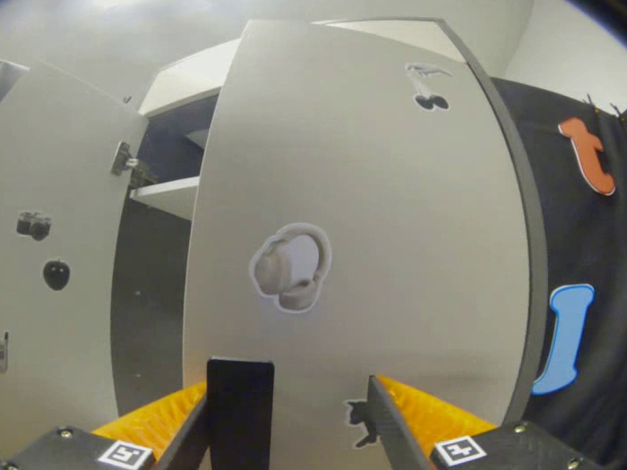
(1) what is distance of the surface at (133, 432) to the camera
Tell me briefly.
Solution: Depth: 6.8 cm.
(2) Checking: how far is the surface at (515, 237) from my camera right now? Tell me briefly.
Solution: The camera is 18.2 cm from the surface at (515, 237).
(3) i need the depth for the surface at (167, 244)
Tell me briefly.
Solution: The depth is 44.3 cm.
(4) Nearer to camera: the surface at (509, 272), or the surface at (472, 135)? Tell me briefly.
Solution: Pretty sure it's the surface at (509, 272).
